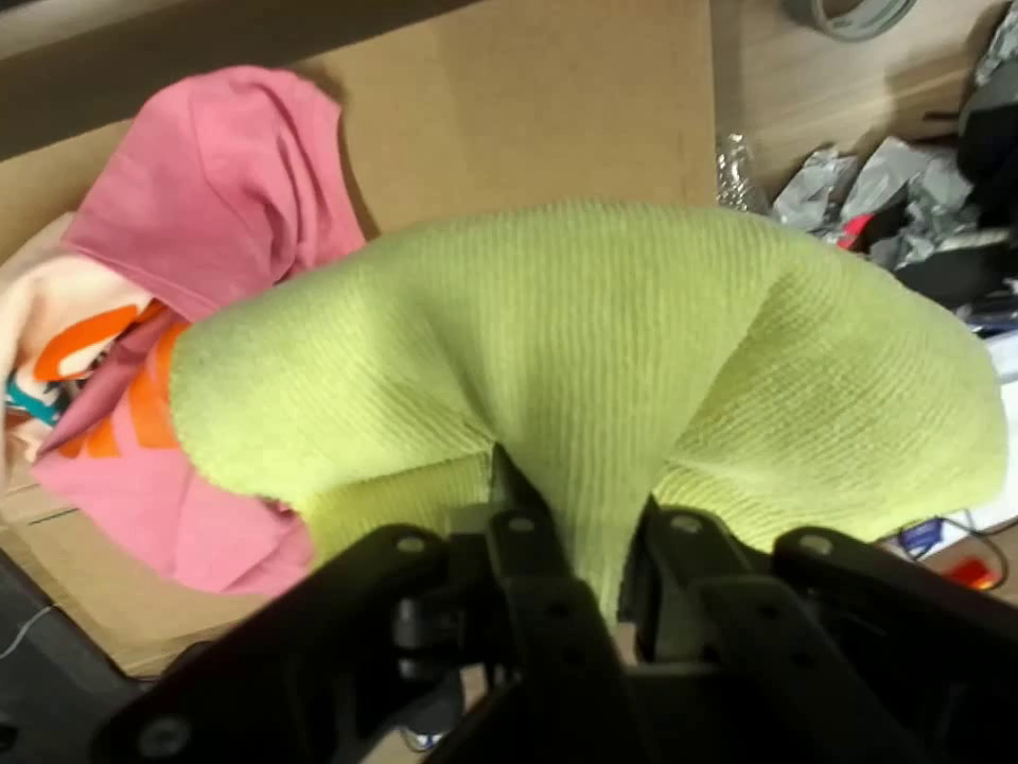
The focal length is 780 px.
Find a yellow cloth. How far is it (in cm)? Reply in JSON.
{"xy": [682, 353], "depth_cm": 14.9}
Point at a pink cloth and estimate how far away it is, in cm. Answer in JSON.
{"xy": [215, 213], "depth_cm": 35.2}
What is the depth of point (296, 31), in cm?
39.4
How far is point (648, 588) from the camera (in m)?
0.130
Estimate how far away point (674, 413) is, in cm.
14.8
